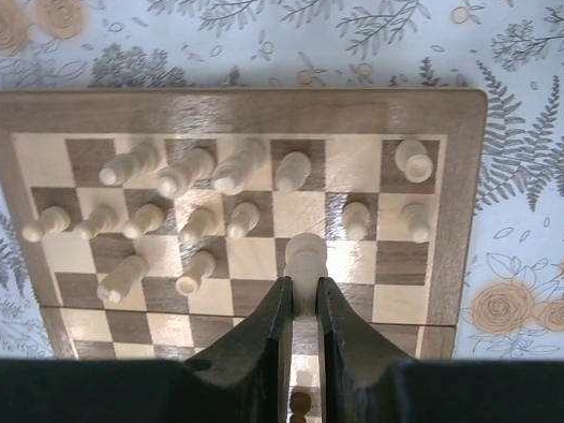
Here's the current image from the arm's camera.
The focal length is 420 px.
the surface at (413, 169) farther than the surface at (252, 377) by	136 millimetres
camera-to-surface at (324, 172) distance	237 millimetres
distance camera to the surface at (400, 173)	231 millimetres
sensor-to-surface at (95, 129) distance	250 millimetres
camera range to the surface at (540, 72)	224 millimetres
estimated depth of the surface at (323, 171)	237 millimetres
